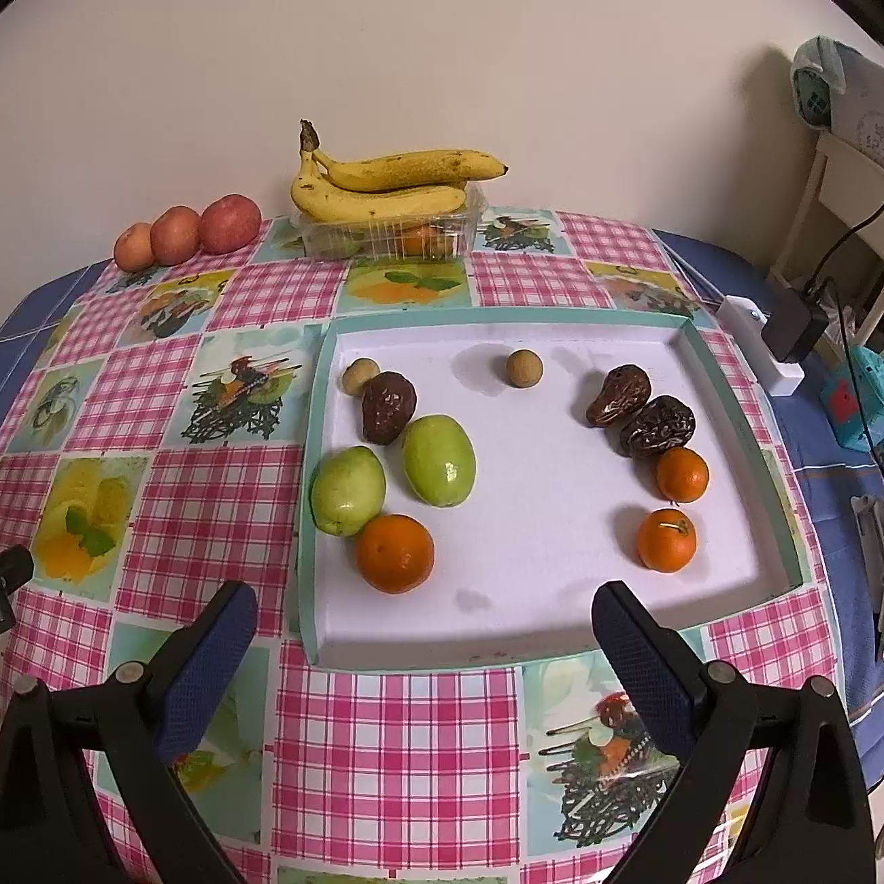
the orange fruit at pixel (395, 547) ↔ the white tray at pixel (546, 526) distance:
3.6 in.
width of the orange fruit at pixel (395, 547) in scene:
1.5 in.
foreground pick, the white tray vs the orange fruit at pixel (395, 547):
The orange fruit.
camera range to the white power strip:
12.4 in.
